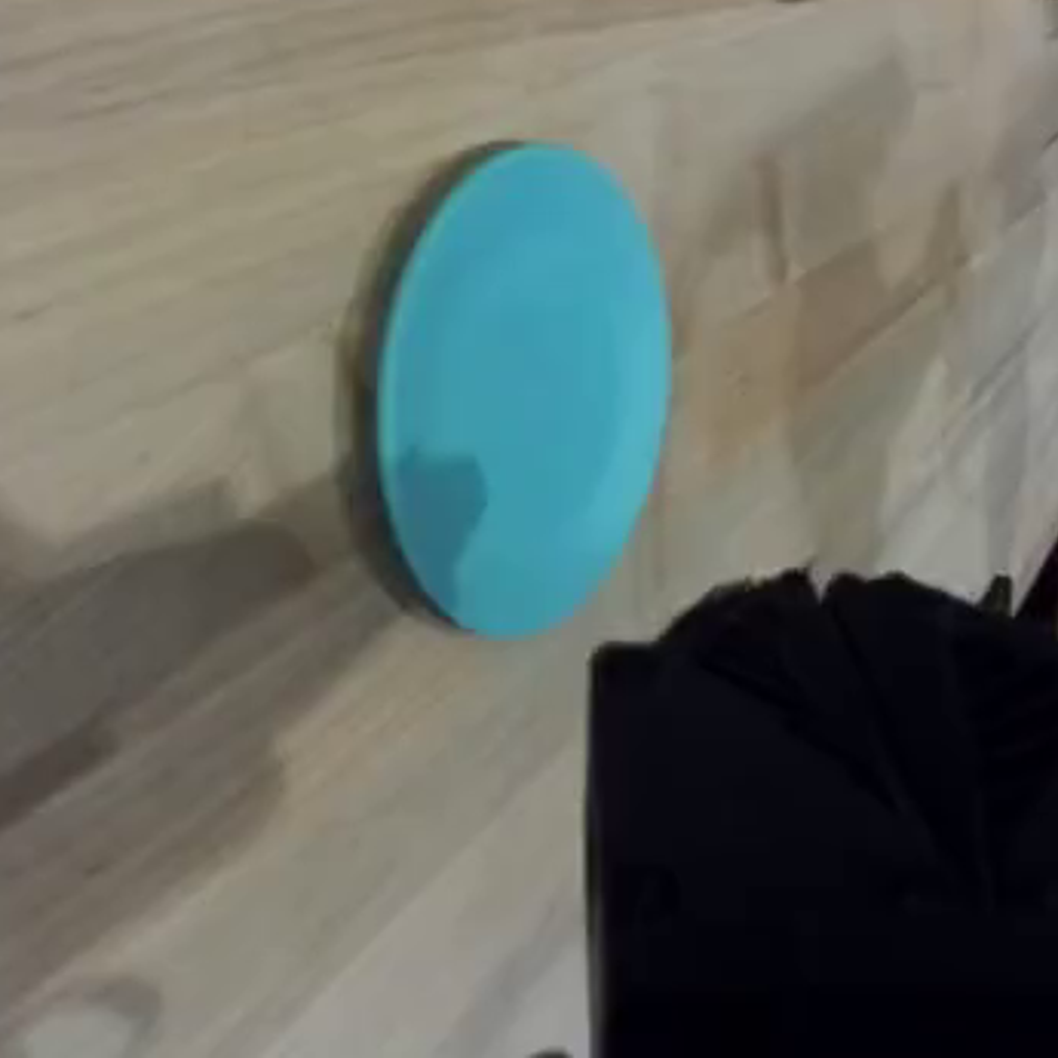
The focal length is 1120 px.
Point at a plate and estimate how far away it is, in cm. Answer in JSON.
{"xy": [522, 384], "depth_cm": 26.2}
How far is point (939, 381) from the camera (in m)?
0.57
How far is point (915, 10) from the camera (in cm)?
45.4
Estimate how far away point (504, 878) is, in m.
0.30
